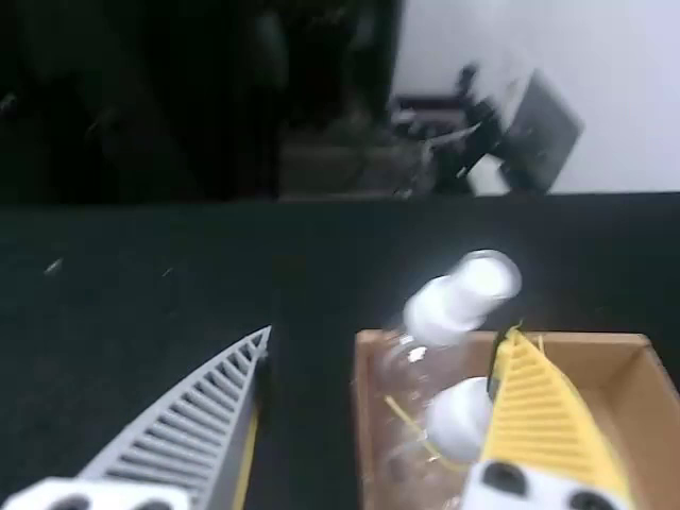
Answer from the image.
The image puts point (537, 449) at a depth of 85 mm.
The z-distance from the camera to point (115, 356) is 301 mm.
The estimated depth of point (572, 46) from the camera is 1080 mm.
